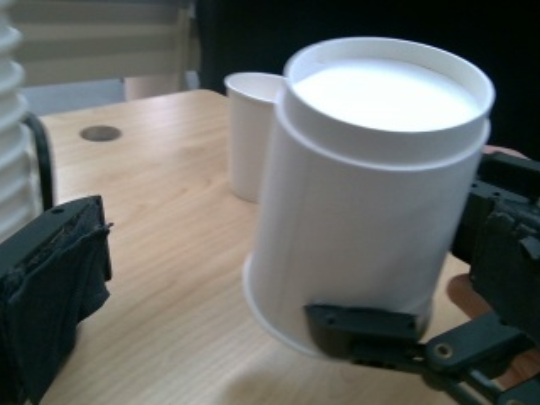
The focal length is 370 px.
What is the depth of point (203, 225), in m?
0.331
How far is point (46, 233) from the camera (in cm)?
7.2
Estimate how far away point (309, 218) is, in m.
0.127
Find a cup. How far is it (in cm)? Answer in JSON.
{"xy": [250, 137], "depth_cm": 33.4}
